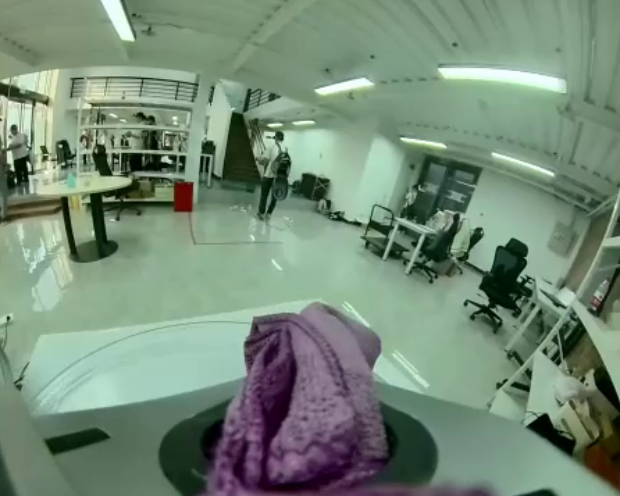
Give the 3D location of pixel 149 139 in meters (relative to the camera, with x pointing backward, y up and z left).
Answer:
(-3.324, 2.219, 3.115)

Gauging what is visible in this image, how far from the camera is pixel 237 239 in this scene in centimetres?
288.8

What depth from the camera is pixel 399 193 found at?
5.885m

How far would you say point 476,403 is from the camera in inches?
46.01

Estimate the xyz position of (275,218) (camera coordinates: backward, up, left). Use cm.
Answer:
(-424.6, 60.2, 69.1)

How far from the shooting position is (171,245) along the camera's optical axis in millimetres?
2305

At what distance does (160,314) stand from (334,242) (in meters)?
2.959

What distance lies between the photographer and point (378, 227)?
12.106 ft

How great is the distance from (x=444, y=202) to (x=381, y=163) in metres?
2.156

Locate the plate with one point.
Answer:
(131, 363)

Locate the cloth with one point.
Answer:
(303,413)

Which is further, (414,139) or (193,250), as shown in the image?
(414,139)

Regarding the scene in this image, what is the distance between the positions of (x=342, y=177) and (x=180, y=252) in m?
4.458

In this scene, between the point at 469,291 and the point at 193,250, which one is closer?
the point at 193,250

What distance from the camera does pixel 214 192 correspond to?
4.559 metres

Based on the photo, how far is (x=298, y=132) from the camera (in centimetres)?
631.7

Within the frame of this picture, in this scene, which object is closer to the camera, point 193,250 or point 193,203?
point 193,250

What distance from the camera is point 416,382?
52.27 inches

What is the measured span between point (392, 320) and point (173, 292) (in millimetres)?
2135
